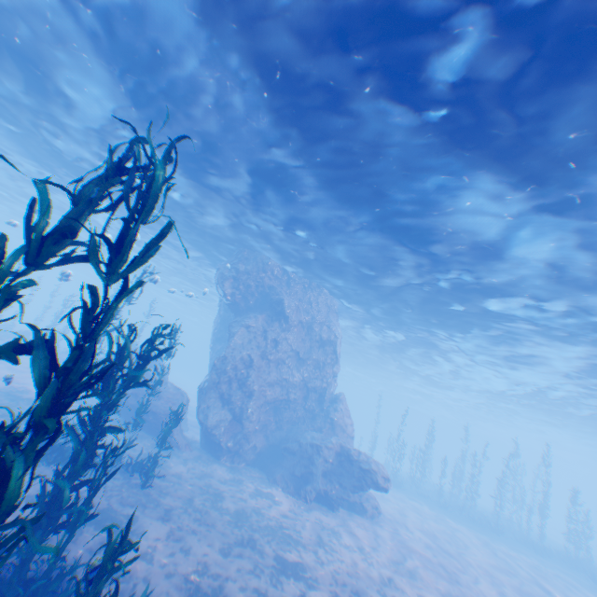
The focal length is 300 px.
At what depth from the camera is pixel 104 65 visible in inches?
416

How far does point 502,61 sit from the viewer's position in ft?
21.3

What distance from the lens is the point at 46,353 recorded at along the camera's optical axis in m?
3.88

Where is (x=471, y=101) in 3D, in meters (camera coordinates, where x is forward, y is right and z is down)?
(7.42, 4.30, -4.90)

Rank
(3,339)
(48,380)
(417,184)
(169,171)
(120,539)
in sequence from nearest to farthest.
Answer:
(48,380) → (120,539) → (417,184) → (169,171) → (3,339)

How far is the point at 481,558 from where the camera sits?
55.9ft

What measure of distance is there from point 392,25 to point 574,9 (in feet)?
10.7

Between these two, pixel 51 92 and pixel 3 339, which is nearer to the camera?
pixel 51 92

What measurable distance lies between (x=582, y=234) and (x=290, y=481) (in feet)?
55.0

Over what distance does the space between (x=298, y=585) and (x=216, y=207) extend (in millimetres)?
16619

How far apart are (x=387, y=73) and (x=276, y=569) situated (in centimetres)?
1391

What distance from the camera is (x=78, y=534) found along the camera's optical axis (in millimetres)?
7285

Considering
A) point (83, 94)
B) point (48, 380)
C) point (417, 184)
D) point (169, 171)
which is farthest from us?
point (169, 171)

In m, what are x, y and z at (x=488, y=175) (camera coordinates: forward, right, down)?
(9.15, 5.82, -3.76)

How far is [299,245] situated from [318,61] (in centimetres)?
1052

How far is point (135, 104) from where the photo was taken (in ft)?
38.7

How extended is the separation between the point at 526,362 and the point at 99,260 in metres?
27.2

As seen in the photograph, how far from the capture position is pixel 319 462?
16.3 meters

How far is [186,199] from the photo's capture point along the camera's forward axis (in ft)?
57.7

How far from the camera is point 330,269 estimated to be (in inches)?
763

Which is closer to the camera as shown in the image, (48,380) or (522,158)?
(48,380)

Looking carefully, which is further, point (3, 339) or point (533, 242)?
point (3, 339)

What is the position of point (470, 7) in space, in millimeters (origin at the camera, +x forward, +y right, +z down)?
(5898, 3401, -5742)
